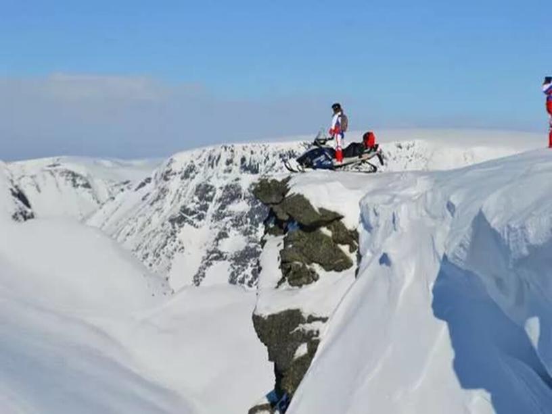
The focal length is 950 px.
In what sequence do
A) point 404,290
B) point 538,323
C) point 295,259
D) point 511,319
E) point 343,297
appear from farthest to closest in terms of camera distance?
point 295,259 → point 343,297 → point 404,290 → point 511,319 → point 538,323

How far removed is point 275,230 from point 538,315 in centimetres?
1662

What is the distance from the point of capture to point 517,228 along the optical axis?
32.4ft

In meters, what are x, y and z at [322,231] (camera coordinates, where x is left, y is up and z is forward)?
(-1.12, -0.61, 22.92)

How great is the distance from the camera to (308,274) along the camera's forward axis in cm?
2273

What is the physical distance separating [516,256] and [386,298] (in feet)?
23.4

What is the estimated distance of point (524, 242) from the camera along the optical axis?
963 centimetres

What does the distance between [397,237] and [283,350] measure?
207 inches

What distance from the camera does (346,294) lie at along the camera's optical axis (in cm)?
1944

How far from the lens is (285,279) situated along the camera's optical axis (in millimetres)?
23375

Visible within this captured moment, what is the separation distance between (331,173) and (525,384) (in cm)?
1422

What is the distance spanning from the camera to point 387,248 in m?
17.9

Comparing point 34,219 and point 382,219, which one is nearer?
point 382,219

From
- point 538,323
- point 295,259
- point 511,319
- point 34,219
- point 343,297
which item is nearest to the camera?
point 538,323

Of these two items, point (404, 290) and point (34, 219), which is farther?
point (34, 219)

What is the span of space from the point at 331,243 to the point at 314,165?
18.9 feet

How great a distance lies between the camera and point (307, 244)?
22.9 meters

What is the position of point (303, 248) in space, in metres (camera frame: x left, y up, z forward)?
(-0.66, -1.01, 22.92)

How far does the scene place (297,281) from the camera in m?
22.9

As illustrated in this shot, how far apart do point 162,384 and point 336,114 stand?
16.8m

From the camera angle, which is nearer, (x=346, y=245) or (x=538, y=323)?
(x=538, y=323)

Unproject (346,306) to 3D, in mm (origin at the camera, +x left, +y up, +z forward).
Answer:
(-1417, -2026, 19172)

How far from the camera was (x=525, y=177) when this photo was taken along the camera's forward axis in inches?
468
